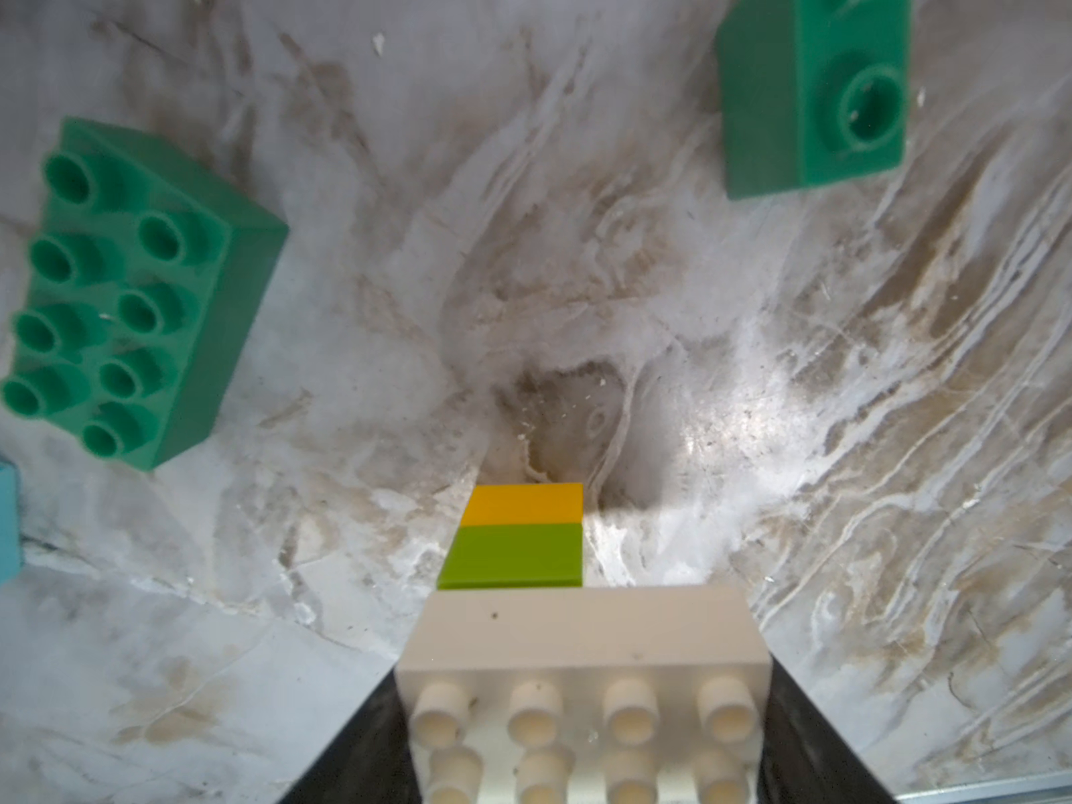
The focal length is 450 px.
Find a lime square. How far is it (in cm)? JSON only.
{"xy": [511, 557], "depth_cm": 10.1}
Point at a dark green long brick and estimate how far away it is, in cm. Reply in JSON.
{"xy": [132, 293], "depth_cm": 8.8}
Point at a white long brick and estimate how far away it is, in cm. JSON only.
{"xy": [578, 620], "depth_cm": 8.2}
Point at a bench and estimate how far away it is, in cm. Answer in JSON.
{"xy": [857, 417], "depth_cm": 12.3}
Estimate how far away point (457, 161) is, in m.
0.10
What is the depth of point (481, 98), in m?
0.10
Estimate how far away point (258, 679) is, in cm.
15.8
